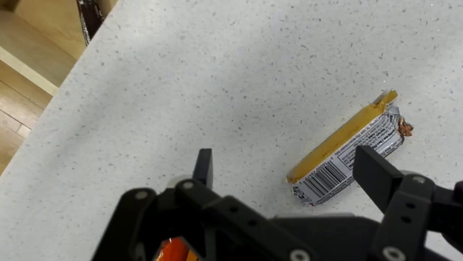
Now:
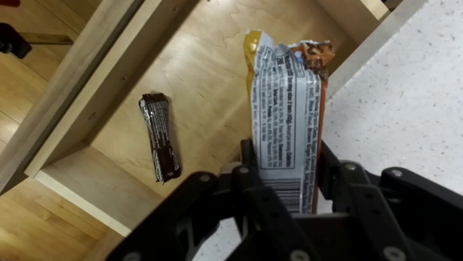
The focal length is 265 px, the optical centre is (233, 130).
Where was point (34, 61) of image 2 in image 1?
out of view
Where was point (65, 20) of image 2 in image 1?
out of view
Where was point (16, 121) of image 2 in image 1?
out of view
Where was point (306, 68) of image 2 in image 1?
out of view
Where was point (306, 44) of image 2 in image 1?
out of view
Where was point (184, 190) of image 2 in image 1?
on the gripper
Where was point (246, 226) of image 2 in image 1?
on the gripper
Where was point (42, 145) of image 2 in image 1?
out of view
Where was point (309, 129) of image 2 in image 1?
moved
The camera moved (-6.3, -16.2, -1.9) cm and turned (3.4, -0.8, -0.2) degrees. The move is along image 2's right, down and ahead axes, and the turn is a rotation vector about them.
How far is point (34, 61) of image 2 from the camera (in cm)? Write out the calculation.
Same point in image 1: out of view, so can't triangulate
Depth by eye ~ 101.6 cm
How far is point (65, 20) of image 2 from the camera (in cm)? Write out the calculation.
Same point in image 1: out of view, so can't triangulate
Depth by eye ~ 96.4 cm
